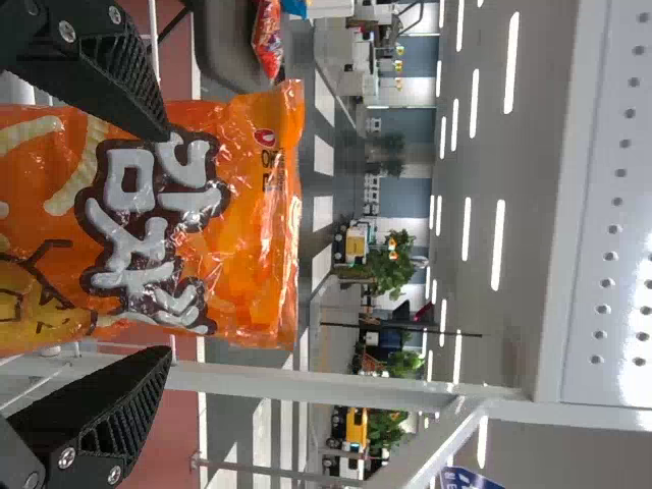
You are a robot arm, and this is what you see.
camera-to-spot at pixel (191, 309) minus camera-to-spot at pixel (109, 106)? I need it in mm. approx. 86 mm
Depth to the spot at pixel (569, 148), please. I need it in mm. approx. 219 mm
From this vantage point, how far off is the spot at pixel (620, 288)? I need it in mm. approx. 230 mm
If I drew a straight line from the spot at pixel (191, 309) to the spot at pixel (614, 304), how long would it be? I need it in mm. approx. 241 mm
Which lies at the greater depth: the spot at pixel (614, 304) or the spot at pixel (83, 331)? the spot at pixel (614, 304)
